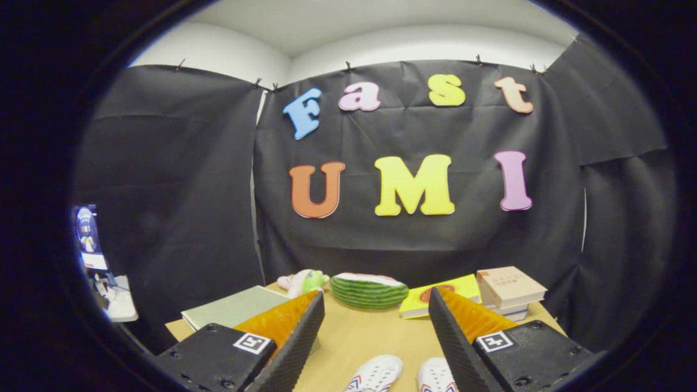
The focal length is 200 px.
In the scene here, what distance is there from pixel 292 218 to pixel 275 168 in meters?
0.34

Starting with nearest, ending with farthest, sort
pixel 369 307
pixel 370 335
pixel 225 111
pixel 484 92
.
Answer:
pixel 370 335 → pixel 369 307 → pixel 484 92 → pixel 225 111

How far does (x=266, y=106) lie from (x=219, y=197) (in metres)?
0.76

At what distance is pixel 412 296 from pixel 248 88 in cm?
159.7

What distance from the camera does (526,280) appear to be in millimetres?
409

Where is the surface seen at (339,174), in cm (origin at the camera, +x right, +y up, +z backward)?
(-4.2, 11.8, -97.4)

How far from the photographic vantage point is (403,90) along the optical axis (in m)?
0.87

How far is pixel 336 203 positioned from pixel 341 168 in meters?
0.19

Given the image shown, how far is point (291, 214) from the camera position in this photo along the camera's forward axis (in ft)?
3.47

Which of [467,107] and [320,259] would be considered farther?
[320,259]

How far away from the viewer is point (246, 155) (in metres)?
1.09

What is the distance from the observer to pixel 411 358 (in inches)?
12.85

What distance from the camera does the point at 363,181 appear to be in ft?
3.04

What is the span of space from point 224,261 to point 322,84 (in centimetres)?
129.6

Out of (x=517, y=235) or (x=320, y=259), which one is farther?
(x=320, y=259)

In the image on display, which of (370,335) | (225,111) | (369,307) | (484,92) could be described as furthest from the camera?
(225,111)

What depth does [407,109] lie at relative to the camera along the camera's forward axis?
0.86m

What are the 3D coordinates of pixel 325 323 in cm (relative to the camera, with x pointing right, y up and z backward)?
(-9.2, -47.8, -54.3)

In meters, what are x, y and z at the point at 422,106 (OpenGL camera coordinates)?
(0.334, 0.500, -0.838)

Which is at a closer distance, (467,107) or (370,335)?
(370,335)

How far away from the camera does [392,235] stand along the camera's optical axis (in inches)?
33.98

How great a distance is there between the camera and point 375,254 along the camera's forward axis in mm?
883

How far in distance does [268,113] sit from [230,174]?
0.53 m
